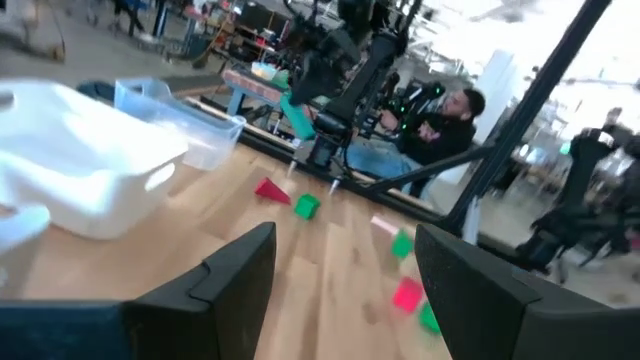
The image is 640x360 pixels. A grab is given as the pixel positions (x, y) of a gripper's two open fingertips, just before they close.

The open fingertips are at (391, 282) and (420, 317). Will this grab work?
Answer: Yes

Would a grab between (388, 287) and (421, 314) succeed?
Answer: Yes

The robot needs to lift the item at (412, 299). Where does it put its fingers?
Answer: [[388, 282], [422, 318]]

